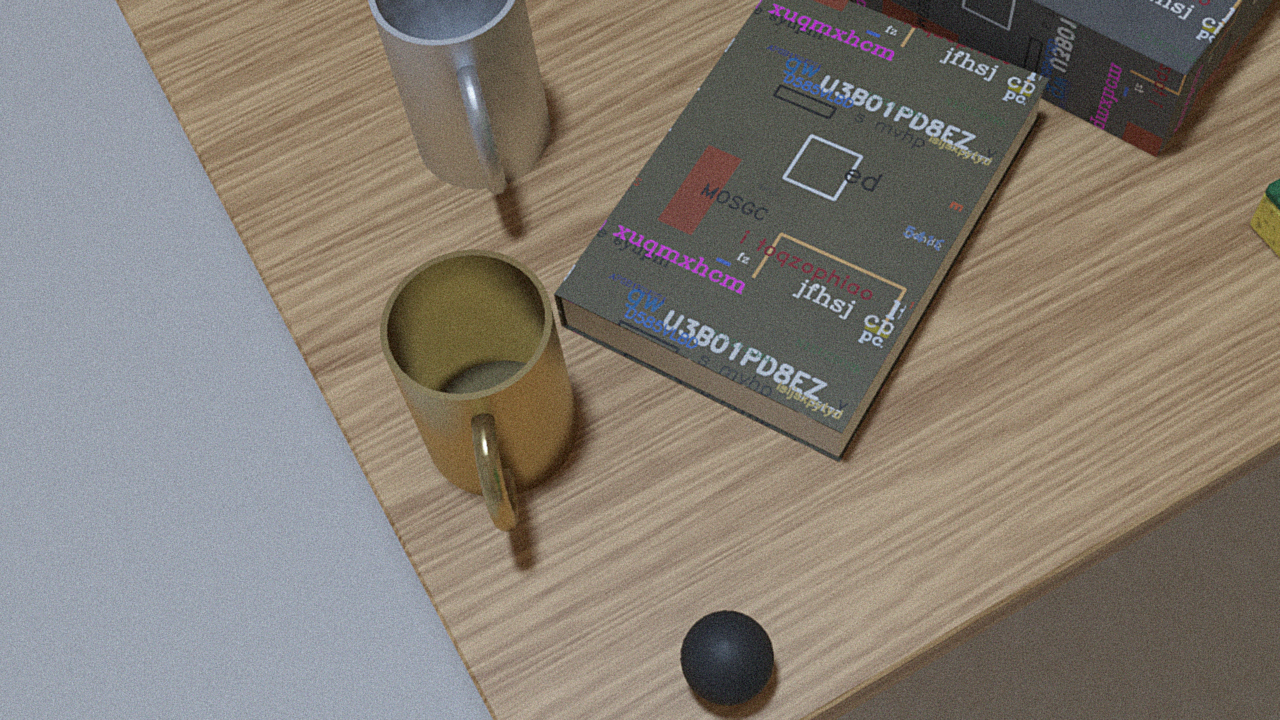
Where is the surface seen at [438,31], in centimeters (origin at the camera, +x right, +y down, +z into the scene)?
(-10.3, -16.9, 79.8)

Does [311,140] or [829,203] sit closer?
[829,203]

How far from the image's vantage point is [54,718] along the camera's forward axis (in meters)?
1.363

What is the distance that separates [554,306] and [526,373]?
13.4 centimetres

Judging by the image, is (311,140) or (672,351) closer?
(672,351)

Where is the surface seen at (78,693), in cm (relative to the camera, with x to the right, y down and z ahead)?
(-49.5, 29.4, 137.2)

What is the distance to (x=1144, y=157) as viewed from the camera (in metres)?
0.788

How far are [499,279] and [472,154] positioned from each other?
121 mm

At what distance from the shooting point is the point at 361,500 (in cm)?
144.1

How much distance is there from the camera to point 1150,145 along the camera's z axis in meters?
0.782

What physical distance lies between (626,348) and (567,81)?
17.3cm

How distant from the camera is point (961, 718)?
130.2 cm

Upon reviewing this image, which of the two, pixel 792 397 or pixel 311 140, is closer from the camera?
pixel 792 397

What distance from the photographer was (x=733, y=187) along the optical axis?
0.760 meters

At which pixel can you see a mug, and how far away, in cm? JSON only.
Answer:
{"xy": [476, 348], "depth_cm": 74.1}

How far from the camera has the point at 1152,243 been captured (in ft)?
2.504

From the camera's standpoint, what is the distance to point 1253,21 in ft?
2.663

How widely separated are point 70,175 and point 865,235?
1.161 metres
